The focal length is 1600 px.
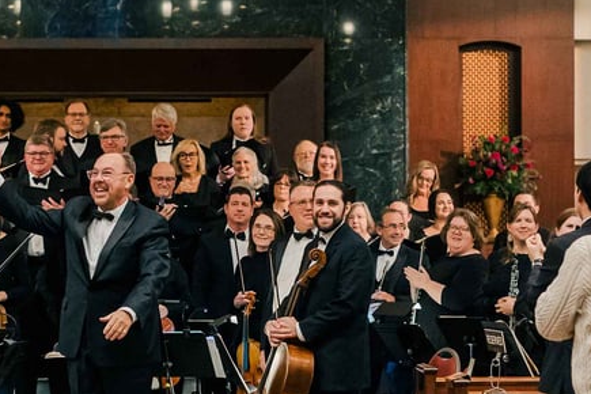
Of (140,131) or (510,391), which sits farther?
(140,131)

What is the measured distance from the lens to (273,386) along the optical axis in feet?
23.7

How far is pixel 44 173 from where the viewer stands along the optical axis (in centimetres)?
904

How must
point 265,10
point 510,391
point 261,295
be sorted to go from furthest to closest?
point 265,10
point 261,295
point 510,391

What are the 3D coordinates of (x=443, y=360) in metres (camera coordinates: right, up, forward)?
(0.72, -0.80, 7.93)

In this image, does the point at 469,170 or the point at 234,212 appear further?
the point at 469,170

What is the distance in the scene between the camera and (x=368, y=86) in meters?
13.0

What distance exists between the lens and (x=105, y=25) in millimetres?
12690

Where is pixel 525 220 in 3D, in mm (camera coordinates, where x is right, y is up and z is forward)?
(1290, -135, 9182)

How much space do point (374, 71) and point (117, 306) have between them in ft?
21.1

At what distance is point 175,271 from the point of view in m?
8.82

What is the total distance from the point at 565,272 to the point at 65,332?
93.4 inches

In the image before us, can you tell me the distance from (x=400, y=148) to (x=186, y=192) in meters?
3.85

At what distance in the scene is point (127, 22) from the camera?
12714mm

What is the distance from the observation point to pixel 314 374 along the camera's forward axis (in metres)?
7.50

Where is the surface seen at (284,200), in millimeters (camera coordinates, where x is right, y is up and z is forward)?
(-63, -20, 9156)

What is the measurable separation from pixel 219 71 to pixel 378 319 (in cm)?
488

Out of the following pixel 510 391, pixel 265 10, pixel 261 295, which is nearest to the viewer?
pixel 510 391

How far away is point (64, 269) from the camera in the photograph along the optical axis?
786 cm

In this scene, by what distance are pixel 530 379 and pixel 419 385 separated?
601 mm

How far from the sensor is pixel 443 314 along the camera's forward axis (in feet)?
28.4

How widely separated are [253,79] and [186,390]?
3910mm

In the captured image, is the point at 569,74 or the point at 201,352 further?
the point at 569,74
